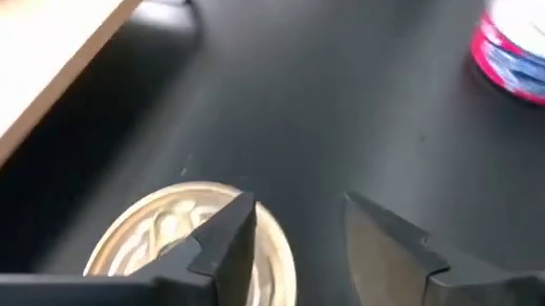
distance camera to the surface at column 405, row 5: 25.0 centimeters
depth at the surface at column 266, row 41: 25.2 centimeters
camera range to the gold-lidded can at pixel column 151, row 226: 14.1 centimeters
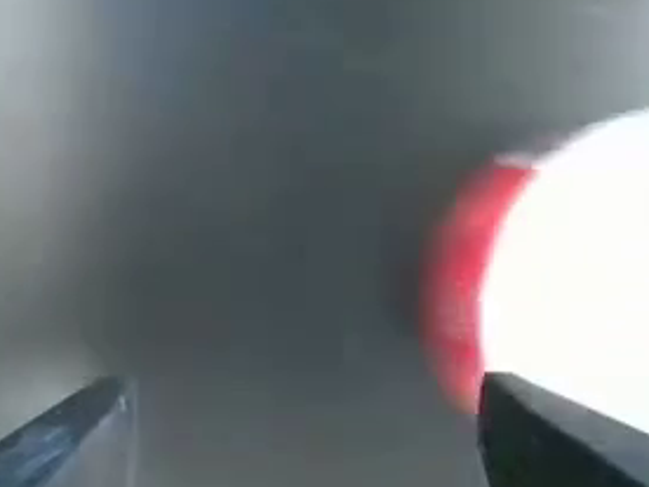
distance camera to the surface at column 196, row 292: 17.8 centimeters
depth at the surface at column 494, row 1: 19.4 centimeters
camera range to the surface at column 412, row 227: 19.1 centimeters
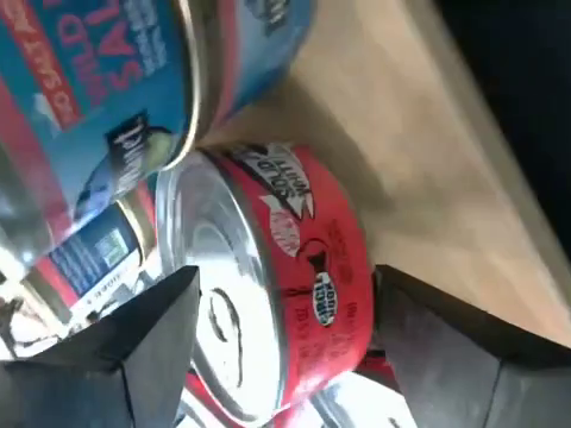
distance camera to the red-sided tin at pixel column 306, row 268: 9.6 centimeters
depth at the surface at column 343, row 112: 11.0 centimeters
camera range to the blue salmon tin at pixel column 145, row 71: 6.3 centimeters
